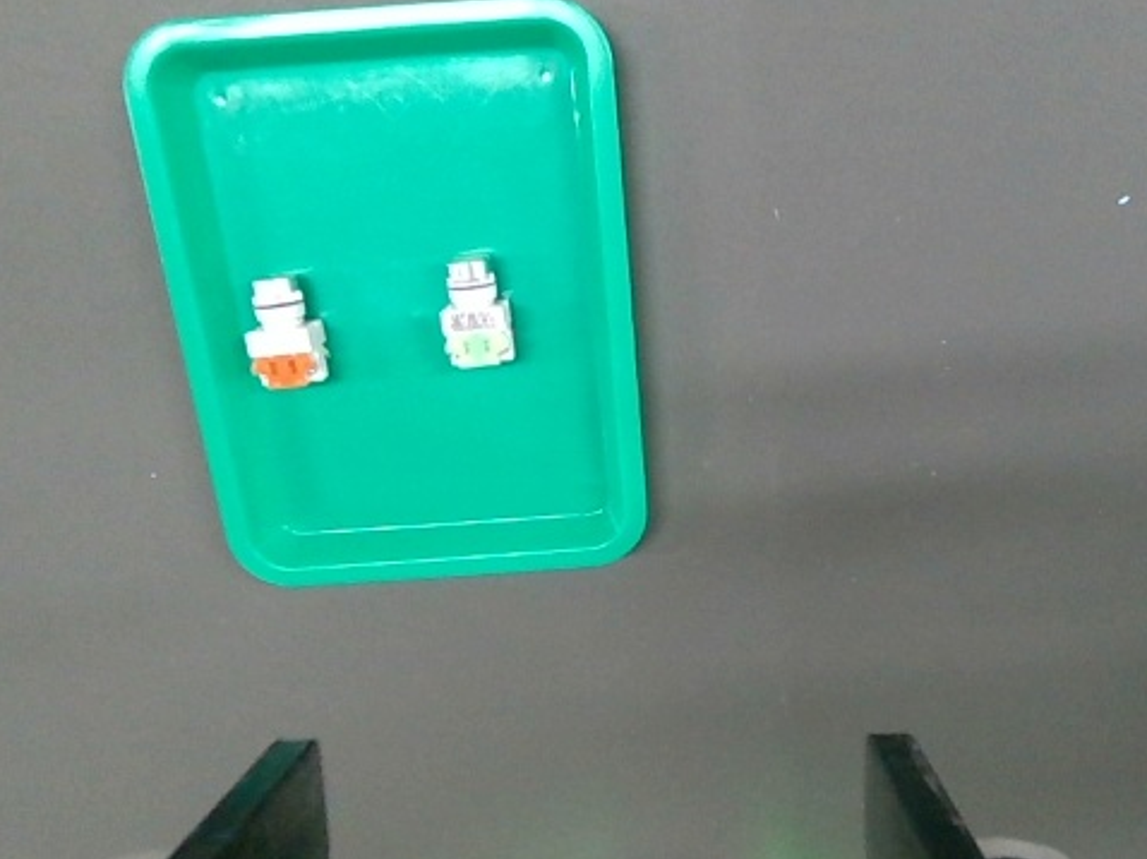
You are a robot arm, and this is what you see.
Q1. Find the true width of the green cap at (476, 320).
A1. ~41 mm

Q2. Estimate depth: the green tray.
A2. ~598 mm

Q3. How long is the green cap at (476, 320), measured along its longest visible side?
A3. ~64 mm

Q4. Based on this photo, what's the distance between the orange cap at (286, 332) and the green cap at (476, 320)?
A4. ~112 mm

